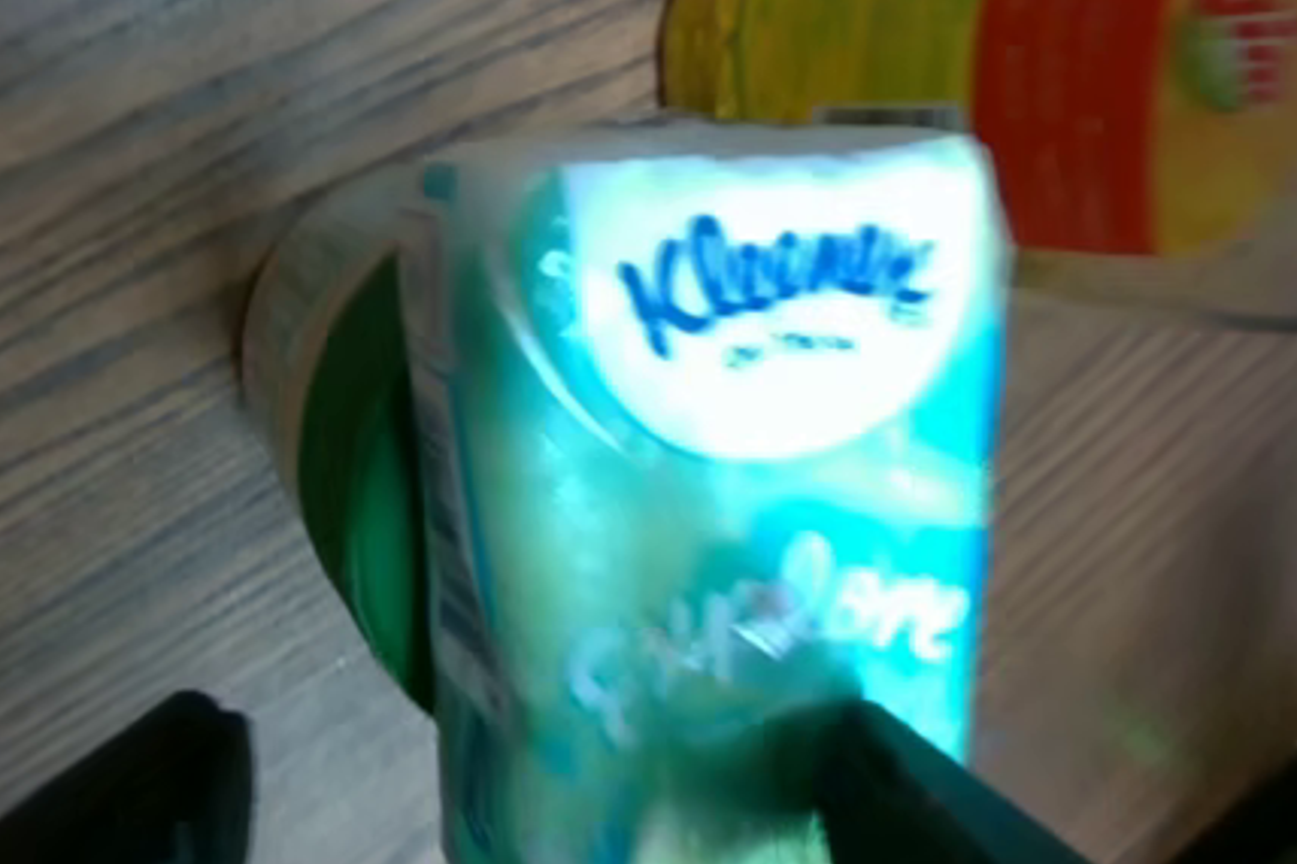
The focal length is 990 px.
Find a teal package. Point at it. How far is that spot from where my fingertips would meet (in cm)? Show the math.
Where the fingertips would meet: at (515, 747), depth ≈ 9.5 cm
Teal package: at (698, 295), depth ≈ 7.5 cm
Forward = object depth - fingertip depth = 7.5 - 9.5 = -2.0 cm
Right of the fingertips ≈ 1.4 cm
Down from the fingertips ≈ -4.2 cm
Total distance = √(forward² + right² + down²) = √((-2.0)² + 1.4² + (-4.2)²) = 4.9 cm
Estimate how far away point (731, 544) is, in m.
0.082
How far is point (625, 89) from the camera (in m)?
0.186
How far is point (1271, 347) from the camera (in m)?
0.282
